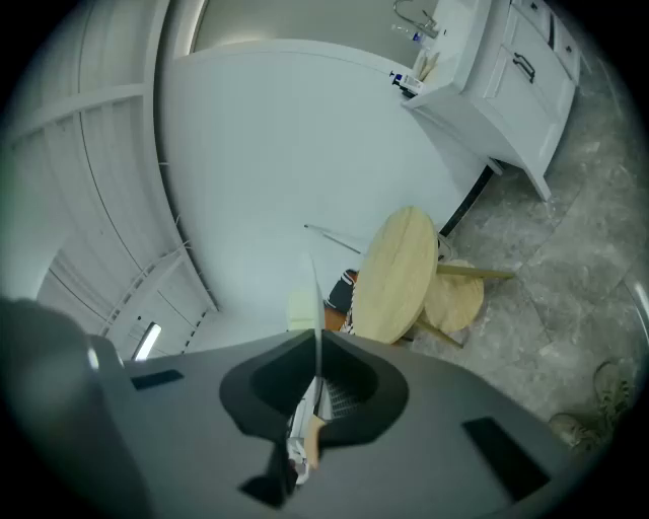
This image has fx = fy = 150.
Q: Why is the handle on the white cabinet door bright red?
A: The handle on the cabinet door is black, not bright red.
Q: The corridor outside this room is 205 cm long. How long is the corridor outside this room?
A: The corridor outside this room is 205 cm long.
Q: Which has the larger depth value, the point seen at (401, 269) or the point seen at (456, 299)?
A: point seen at (456, 299)
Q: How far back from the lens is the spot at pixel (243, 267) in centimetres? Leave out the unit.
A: 176.4
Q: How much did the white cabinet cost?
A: Can't tell from the photo.
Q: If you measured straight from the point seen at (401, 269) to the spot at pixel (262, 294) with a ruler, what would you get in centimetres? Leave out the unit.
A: 209.4
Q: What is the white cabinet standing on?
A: The white cabinet is standing on the grey floor.
